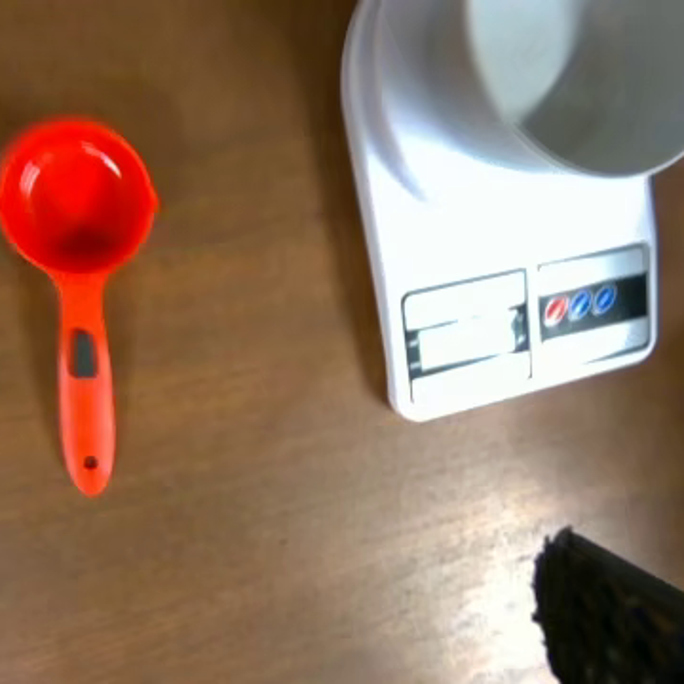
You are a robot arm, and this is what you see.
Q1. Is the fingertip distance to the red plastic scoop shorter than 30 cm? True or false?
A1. True.

